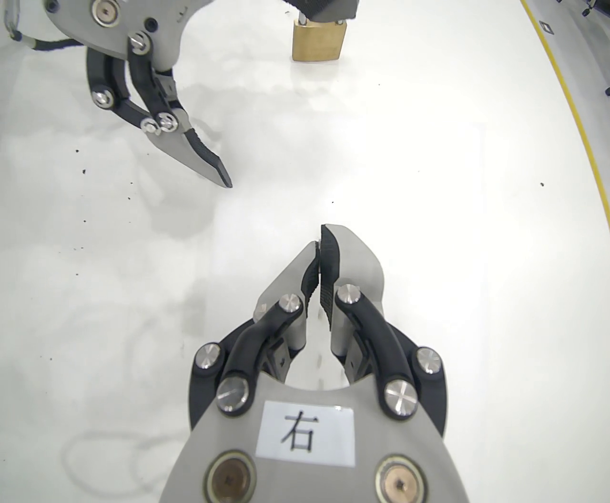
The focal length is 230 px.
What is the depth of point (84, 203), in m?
0.156
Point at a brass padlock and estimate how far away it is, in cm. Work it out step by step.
Pixel: (314, 41)
Endpoints: (293, 37), (342, 43)
Span in the image = sqrt((342 - 293)^2 + (43 - 37)^2) = 49 px
True span: about 4.3 cm
Depth = focal length * true span / span in the image = 230 * 4.3 / 49 = 20.2 cm
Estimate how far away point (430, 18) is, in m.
0.230
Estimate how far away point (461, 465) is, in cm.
14.5
